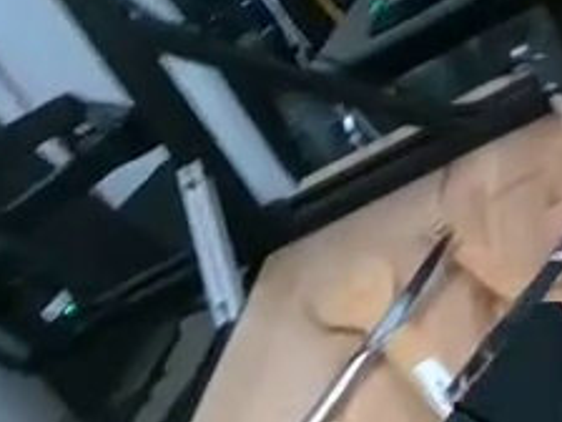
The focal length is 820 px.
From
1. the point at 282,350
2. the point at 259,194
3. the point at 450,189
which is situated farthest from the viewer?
the point at 259,194

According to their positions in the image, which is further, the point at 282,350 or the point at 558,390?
the point at 282,350

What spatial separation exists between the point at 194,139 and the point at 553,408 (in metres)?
0.719

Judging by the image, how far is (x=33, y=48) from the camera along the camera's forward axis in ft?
13.090

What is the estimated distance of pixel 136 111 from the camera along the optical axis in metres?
0.776

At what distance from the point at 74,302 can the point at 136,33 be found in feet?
1.038

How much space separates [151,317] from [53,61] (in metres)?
3.359

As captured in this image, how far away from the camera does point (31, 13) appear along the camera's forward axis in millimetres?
3984

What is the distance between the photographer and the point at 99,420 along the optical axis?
3.366m

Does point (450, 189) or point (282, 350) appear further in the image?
point (450, 189)

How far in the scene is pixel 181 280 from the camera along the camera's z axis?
838 millimetres

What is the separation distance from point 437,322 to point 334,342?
9.0 cm

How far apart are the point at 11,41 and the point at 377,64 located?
10.349ft

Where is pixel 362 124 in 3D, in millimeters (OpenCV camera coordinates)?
(78, -82, 777)

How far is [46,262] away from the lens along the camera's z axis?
906mm

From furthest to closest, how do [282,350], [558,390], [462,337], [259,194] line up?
1. [259,194]
2. [282,350]
3. [462,337]
4. [558,390]

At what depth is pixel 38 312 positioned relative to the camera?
2.968 ft

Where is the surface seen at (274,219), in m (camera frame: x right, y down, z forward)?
(-0.002, 0.008, 0.803)

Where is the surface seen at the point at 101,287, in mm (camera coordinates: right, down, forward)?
(-178, 80, 935)

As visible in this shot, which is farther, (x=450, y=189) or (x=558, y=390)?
(x=450, y=189)

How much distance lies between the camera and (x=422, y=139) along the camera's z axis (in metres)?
0.747

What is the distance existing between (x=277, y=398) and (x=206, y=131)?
309mm

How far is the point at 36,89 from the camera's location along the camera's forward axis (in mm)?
4025
